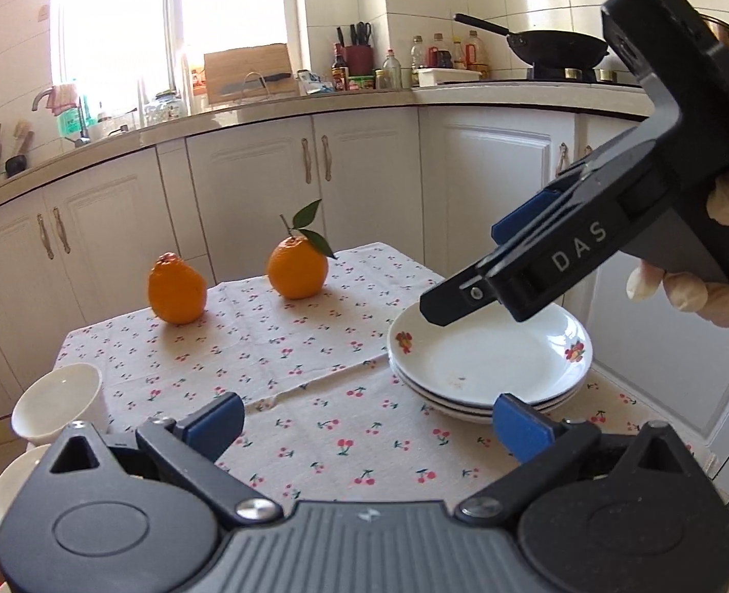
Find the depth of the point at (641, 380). 70 cm.
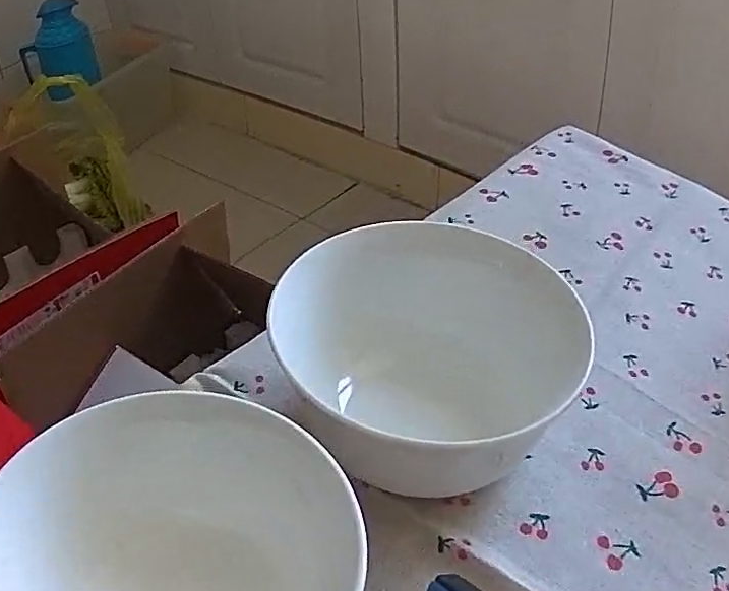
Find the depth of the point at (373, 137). 141 cm.
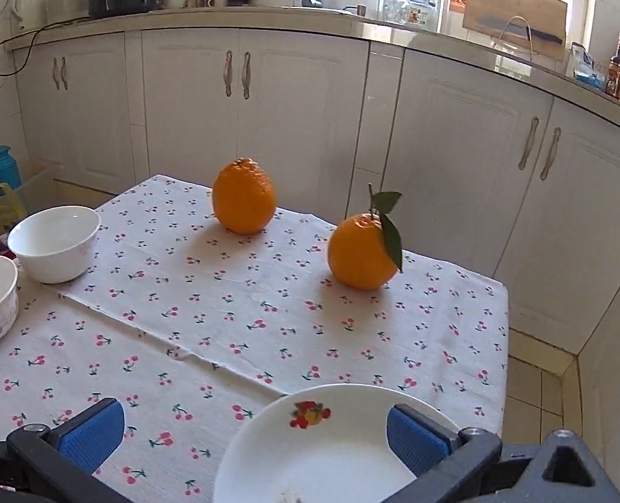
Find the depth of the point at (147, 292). 40 cm.
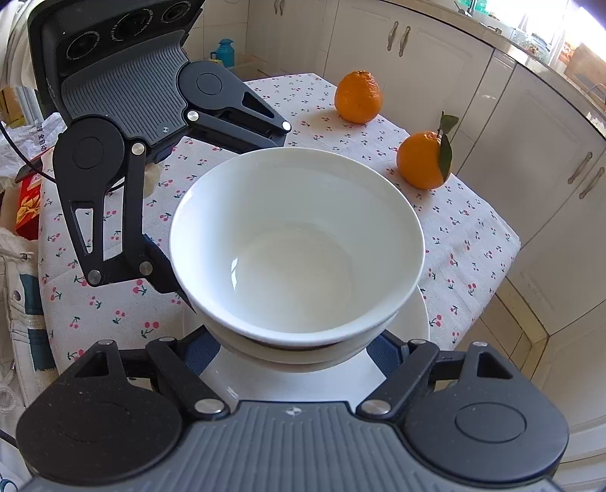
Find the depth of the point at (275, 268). 14 cm.
